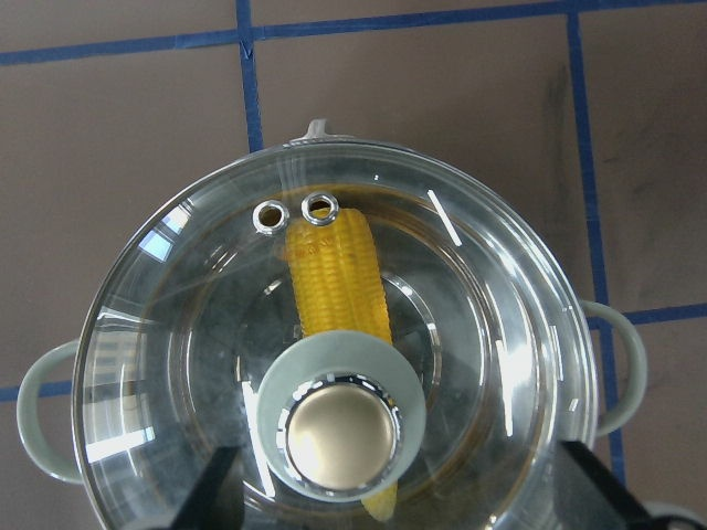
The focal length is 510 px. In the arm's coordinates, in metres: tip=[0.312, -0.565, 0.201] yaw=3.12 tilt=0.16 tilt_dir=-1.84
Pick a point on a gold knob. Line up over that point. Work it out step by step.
Gold knob: at (340, 440)
Where the gripper would land: (389, 437)
Gap right in the picture: about -0.017 m
Gap up in the picture: about 0.000 m
Picture right, in the arm's axes = (cos(yaw), sin(yaw)) = (cos(3.12), sin(3.12)) = (-1.000, 0.022)
Picture up, in the arm's axes = (-sin(yaw), cos(yaw)) = (-0.022, -1.000)
Move = gap right * picture right + gap up * picture up = -0.017 * (-1.000, 0.022) + 0.000 * (-0.022, -1.000) = (0.017, 0.000) m
Goal = tip + move = (0.312, -0.565) + (0.017, 0.000) = (0.329, -0.565) m
Length of the move = sqrt(0.017^2 + 0.000^2) = 0.017 m
Lined up before moving (within 0.02 m)? 0.017 < 0.02, so yes
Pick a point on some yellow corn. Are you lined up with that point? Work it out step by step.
Yellow corn: at (331, 276)
Where the gripper would land: (389, 437)
Gap right in the picture: about -0.021 m
Gap up in the picture: about 0.059 m
Picture right, in the arm's axes = (cos(yaw), sin(yaw)) = (cos(3.12), sin(3.12)) = (-1.000, 0.022)
Picture up, in the arm's axes = (-sin(yaw), cos(yaw)) = (-0.022, -1.000)
Move = gap right * picture right + gap up * picture up = -0.021 * (-1.000, 0.022) + 0.059 * (-0.022, -1.000) = (0.020, -0.059) m
Goal = tip + move = (0.312, -0.565) + (0.020, -0.059) = (0.332, -0.624) m
Length of the move = sqrt(0.020^2 + (-0.059)^2) = 0.062 m
Lined up (within 0.02 m)? 0.062 >= 0.02, so no
